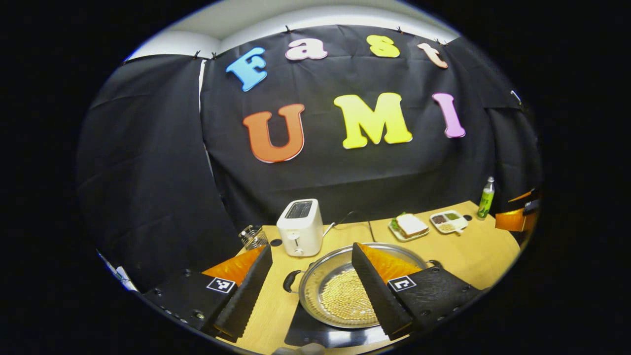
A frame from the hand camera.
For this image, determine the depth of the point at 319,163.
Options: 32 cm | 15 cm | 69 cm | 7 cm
69 cm
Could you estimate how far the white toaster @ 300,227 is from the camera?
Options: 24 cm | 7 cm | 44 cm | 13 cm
44 cm
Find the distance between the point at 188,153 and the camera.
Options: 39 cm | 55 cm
55 cm
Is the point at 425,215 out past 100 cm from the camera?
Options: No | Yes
No
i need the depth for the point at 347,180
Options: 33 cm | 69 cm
69 cm
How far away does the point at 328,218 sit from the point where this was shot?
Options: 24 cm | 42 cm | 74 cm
74 cm
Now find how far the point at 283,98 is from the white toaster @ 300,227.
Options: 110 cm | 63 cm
63 cm
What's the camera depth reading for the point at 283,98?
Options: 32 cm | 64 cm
64 cm
